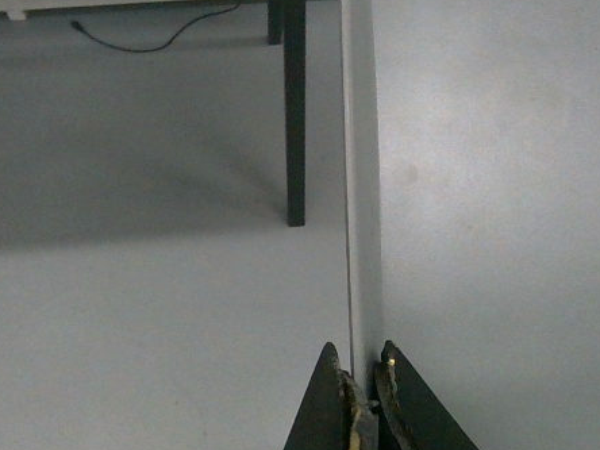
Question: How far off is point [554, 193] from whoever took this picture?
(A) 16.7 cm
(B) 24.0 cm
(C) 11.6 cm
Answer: (C) 11.6 cm

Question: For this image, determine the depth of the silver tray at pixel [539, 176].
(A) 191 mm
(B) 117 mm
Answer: (B) 117 mm

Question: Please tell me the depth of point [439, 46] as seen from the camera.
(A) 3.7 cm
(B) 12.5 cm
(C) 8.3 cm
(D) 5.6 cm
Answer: (B) 12.5 cm

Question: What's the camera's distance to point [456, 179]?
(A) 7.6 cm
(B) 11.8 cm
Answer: (B) 11.8 cm

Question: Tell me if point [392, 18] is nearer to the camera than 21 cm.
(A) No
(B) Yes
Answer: (B) Yes

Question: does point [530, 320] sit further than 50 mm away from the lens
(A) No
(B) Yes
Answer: (B) Yes

